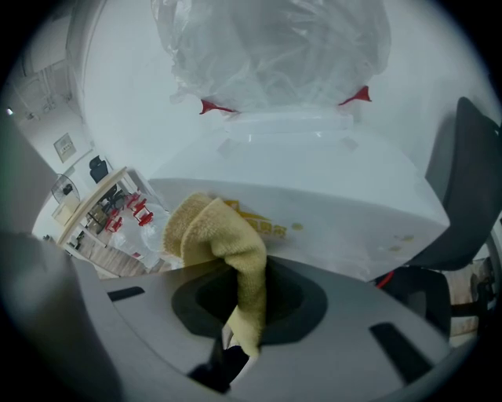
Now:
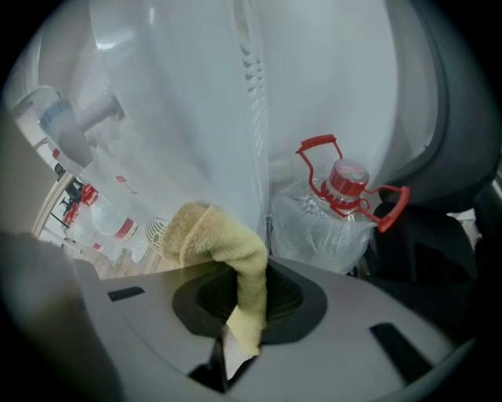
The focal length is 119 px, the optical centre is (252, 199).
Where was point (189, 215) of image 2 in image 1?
moved
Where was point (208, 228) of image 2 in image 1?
moved
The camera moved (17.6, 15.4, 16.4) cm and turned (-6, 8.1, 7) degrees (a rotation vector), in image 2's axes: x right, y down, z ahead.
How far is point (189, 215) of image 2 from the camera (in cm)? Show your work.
Match in image 1: it moved, so can't triangulate
Estimated depth ≈ 8.3 cm
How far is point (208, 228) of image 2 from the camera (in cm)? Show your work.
Match in image 1: it moved, so can't triangulate
Estimated depth ≈ 7.9 cm
